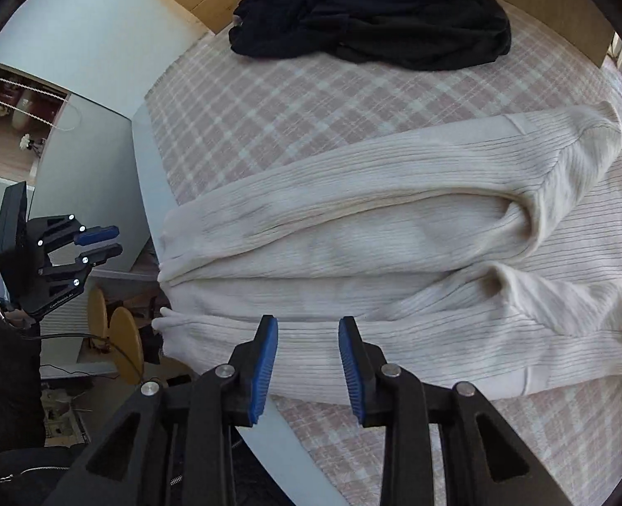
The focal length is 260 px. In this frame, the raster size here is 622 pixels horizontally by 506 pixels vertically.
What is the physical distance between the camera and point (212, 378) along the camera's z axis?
0.068 meters

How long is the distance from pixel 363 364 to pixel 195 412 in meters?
0.054

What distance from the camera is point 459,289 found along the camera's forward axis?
142 millimetres

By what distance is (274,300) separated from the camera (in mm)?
196

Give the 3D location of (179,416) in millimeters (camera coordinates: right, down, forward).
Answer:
(-40, 50, 59)

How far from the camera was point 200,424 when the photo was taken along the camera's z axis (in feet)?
0.161

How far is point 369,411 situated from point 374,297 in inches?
4.40

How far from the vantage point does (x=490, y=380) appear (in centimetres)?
11.8

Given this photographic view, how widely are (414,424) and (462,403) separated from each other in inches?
0.73

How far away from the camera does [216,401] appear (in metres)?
0.058

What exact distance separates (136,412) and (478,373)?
0.574 feet

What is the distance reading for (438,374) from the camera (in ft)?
0.430

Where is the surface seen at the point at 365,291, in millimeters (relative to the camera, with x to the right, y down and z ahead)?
(38, 26, 171)

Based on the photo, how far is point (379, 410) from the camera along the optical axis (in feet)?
0.198

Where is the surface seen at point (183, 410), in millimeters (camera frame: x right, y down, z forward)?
(-38, 47, 59)

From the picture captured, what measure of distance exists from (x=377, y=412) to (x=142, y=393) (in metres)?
0.070

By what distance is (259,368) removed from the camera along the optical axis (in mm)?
77
